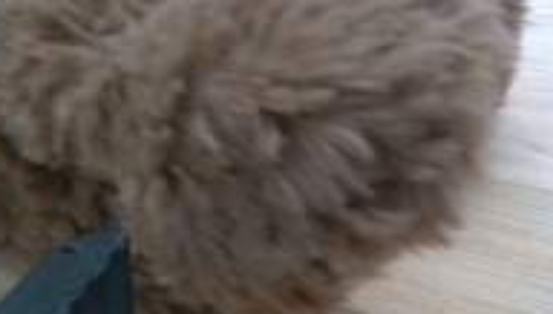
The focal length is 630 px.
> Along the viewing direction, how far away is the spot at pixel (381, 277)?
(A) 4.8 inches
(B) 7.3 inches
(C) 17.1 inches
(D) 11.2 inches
B
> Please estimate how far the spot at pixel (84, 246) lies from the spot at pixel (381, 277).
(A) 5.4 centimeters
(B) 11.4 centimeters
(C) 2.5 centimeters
B
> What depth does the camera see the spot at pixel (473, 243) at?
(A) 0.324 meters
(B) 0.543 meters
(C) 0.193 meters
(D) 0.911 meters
C
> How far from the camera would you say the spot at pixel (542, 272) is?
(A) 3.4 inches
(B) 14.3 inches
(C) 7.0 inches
C
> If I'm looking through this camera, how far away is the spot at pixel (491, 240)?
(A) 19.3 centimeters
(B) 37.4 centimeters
A
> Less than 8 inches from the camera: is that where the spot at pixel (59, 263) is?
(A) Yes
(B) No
A
